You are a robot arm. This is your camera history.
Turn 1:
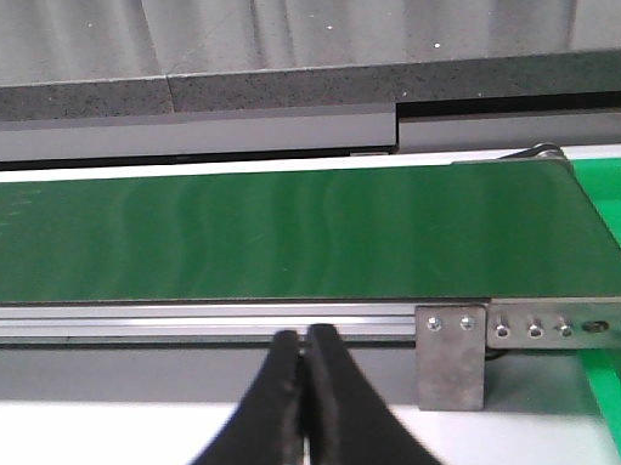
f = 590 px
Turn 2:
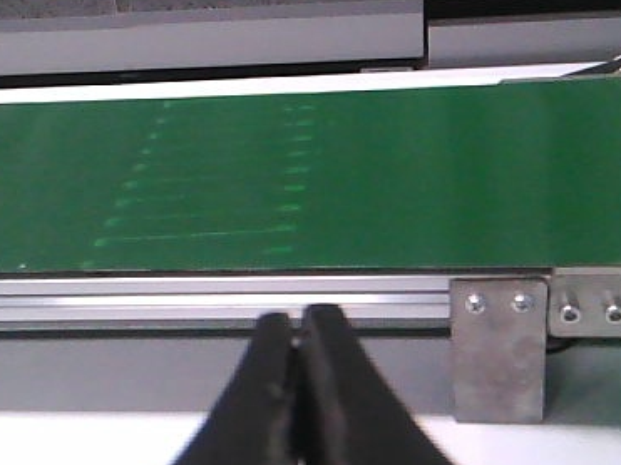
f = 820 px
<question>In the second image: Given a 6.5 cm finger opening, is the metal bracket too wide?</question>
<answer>No</answer>
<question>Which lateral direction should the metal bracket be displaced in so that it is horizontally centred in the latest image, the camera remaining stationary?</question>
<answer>left</answer>
